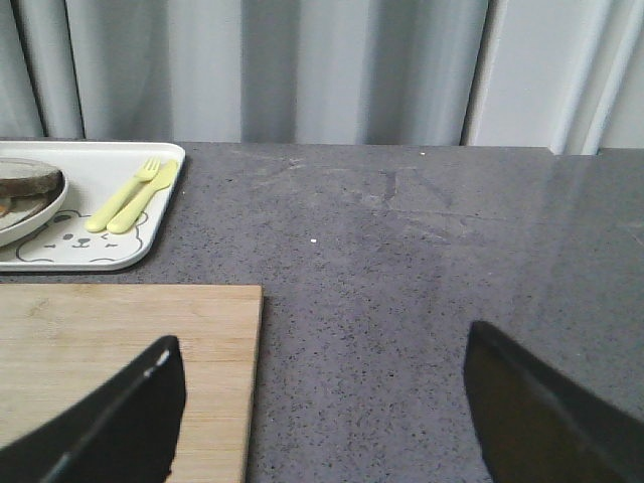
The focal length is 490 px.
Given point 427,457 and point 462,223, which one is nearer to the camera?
point 427,457

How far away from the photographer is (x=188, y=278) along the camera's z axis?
45.3cm

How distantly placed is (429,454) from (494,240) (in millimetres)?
268

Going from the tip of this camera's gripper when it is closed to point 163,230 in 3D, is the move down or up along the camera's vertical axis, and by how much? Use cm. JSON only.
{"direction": "up", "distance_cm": 3.1}

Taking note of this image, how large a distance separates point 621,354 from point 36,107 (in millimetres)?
740

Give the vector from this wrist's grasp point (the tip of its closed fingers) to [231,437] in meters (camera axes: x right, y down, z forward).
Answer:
(-0.056, 0.094, 0.187)

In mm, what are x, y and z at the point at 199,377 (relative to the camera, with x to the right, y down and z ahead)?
(-81, 101, 340)

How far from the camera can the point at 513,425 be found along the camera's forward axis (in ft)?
0.30

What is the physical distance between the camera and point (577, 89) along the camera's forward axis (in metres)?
0.66

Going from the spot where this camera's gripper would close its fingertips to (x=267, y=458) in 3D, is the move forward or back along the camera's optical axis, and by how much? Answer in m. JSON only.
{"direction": "forward", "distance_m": 0.193}

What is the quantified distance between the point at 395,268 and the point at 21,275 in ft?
1.12

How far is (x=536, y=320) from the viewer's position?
423 millimetres

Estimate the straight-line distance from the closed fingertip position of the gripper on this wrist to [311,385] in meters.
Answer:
0.25

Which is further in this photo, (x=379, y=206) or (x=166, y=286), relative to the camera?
(x=379, y=206)

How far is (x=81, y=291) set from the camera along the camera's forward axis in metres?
0.41

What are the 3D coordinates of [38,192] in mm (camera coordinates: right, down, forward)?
(-278, -37, 495)

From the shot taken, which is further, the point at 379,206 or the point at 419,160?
the point at 419,160

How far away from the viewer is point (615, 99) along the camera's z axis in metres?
0.67

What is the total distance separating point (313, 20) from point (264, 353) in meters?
0.45

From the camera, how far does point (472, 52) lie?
0.65 meters

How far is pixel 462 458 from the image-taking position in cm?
31.6

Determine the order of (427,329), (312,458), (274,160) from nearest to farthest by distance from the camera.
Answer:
(312,458) < (427,329) < (274,160)

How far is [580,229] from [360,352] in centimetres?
31.5

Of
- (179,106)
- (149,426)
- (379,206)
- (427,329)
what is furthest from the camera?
(179,106)

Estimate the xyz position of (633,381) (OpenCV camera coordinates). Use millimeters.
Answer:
(234, 113, 371)

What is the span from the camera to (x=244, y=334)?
0.38m

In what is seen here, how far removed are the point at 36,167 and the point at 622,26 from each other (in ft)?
2.31
